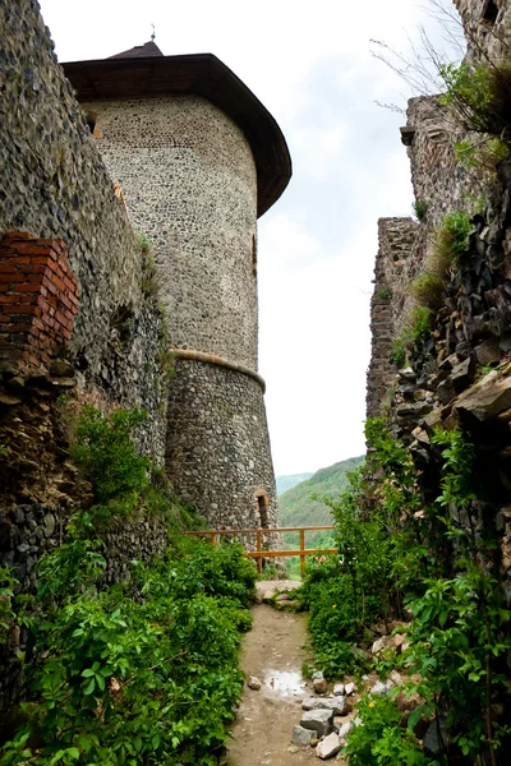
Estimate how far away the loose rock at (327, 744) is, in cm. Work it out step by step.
Opposite edges: (316, 756), (339, 737)
True span ~ 20.1 cm
Apparent span = sqrt((339 - 316)**2 + (756 - 737)**2) = 30 px
Focal length ~ 530 px
Distance = focal length * true span / apparent span = 530 * 20.1 / 30 = 355.1 cm
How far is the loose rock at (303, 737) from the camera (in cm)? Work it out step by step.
Opposite edges: (291, 737), (316, 737)
True span ~ 18.2 cm
Apparent span = 316 - 291 = 25 px
Distance = focal length * true span / apparent span = 530 * 18.2 / 25 = 385.8 cm
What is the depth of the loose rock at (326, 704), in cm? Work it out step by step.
Opposite edges: (301, 705), (347, 705)
True span ~ 36.9 cm
Apparent span = 347 - 301 = 46 px
Distance = focal length * true span / apparent span = 530 * 36.9 / 46 = 425.2 cm
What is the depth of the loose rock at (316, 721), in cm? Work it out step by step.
Opposite edges: (299, 723), (333, 723)
True span ~ 24.6 cm
Apparent span = 333 - 299 = 34 px
Distance = focal length * true span / apparent span = 530 * 24.6 / 34 = 383.5 cm
